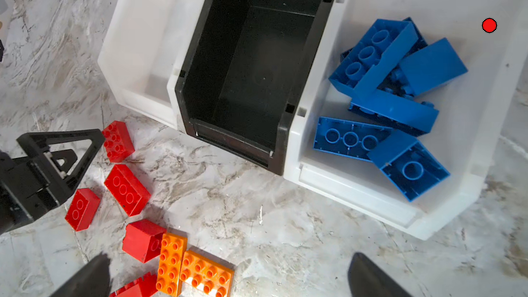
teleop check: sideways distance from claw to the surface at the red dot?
right 194 mm
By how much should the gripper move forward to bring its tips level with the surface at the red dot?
129 mm
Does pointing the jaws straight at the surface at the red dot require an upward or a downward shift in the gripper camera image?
up
